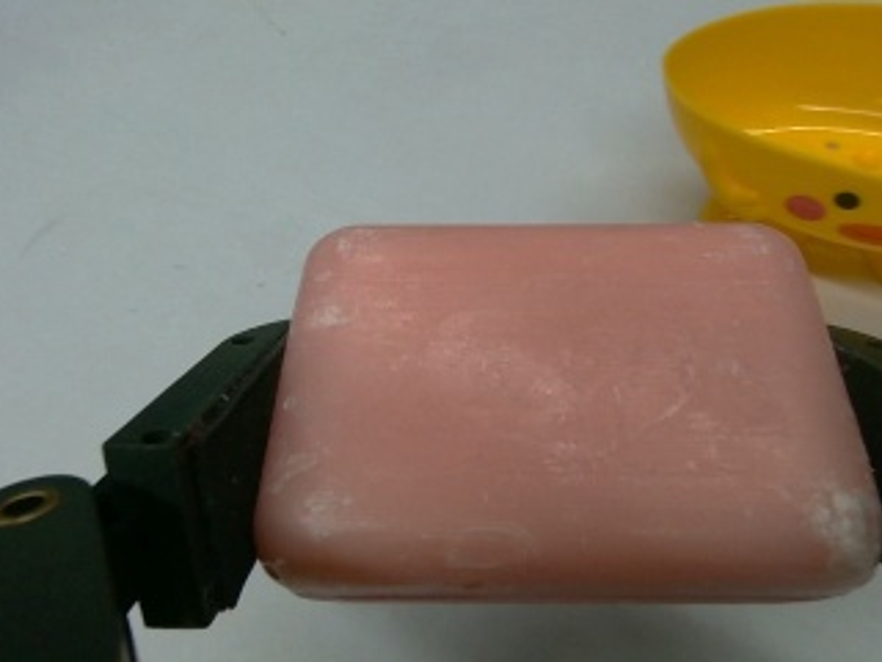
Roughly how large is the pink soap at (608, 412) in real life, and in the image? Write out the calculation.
True size: about 6.8 cm
Endpoints: (277, 412), (850, 412)
Apparent size = 850 - 277 = 573 px
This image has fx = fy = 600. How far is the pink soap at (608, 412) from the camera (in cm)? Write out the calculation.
Distance from the camera = focal length * true size / apparent size = 600 * 6.8 / 573 = 7.1 cm
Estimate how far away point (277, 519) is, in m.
0.066
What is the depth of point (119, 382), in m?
0.196
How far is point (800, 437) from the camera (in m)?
0.068
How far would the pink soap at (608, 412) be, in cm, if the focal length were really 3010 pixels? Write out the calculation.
Distance from the camera = focal length * true size / apparent size = 3010 * 6.8 / 573 = 35.7 cm
